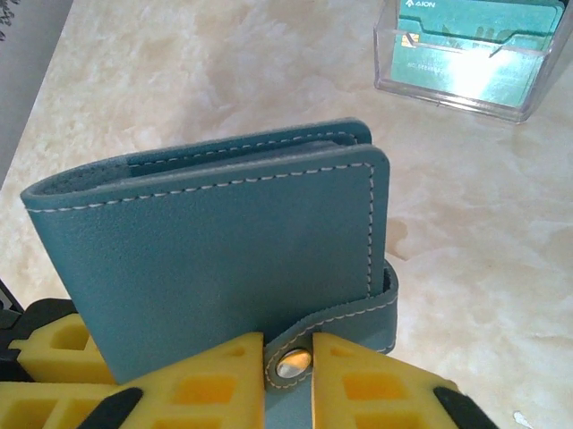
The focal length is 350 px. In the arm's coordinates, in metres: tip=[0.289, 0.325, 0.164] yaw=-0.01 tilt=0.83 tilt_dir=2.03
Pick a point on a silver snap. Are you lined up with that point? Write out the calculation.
Silver snap: pixel (294, 362)
Where the gripper would land, going straight down: (289, 351)
Offset right in the image ≈ 0.005 m
Offset up in the image ≈ -0.002 m
Image right, in the arm's axes = (cos(yaw), sin(yaw)) = (cos(-0.01), sin(-0.01)) = (1.000, -0.010)
Image up, in the arm's axes = (-sin(yaw), cos(yaw)) = (0.010, 1.000)
Move = offset right × image right + offset up × image up = 0.005 × (1.000, -0.010) + (-0.002) × (0.010, 1.000) = (0.005, -0.002) m
New position = tip + move = (0.289, 0.325) + (0.005, -0.002) = (0.294, 0.323) m
Distance to move = √(0.005² + (-0.002)²) = 0.005 m
Lined up (within 0.02 m)? 0.005 < 0.02, so yes
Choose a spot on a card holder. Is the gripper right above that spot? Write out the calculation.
Card holder: pixel (215, 259)
Where the gripper would land, going straight down: (289, 351)
Offset right in the image ≈ -0.002 m
Offset up in the image ≈ 0.020 m
Image right, in the arm's axes = (cos(yaw), sin(yaw)) = (cos(-0.01), sin(-0.01)) = (1.000, -0.010)
Image up, in the arm's axes = (-sin(yaw), cos(yaw)) = (0.010, 1.000)
Move = offset right × image right + offset up × image up = -0.002 × (1.000, -0.010) + 0.020 × (0.010, 1.000) = (-0.002, 0.020) m
New position = tip + move = (0.289, 0.325) + (-0.002, 0.020) = (0.287, 0.345) m
Distance to move = √((-0.002)² + 0.020²) = 0.02010 m
Lined up (within 0.02 m)? 0.02010 ≥ 0.02, so no
